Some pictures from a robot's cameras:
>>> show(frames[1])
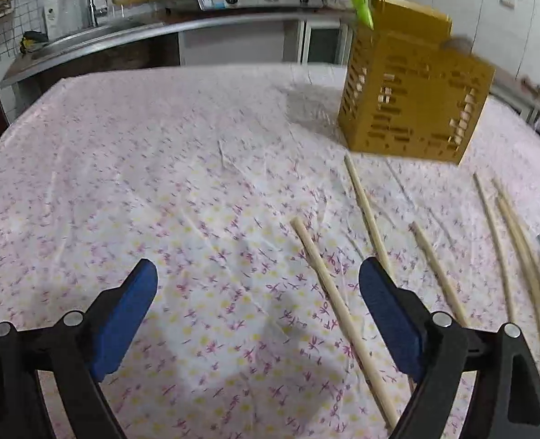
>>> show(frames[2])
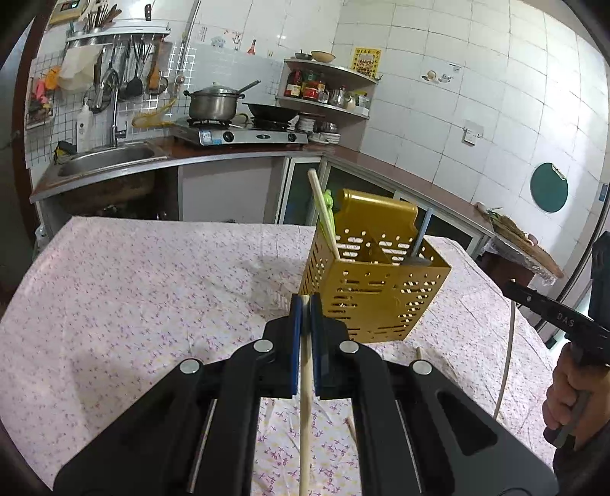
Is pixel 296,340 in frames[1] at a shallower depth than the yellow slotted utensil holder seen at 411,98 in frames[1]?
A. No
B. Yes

B.

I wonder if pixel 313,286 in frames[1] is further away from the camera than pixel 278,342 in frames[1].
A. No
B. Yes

B.

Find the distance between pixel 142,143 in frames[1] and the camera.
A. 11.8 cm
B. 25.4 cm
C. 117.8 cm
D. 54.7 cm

B.

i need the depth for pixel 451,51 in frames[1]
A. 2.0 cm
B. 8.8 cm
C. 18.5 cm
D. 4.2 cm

C.

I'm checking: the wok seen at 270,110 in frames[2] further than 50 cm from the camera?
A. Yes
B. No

A.

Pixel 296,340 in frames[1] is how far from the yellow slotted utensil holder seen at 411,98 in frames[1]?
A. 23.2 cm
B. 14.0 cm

A.

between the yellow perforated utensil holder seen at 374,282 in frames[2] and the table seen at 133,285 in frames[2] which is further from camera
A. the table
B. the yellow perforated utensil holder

A.

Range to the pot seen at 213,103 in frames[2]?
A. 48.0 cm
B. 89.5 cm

B.

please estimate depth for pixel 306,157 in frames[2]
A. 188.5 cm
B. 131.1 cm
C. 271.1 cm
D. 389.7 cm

B.

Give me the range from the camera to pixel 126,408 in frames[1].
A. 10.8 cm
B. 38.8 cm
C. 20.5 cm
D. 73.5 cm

A.

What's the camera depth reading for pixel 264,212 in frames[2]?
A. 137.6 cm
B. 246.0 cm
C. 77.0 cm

A.

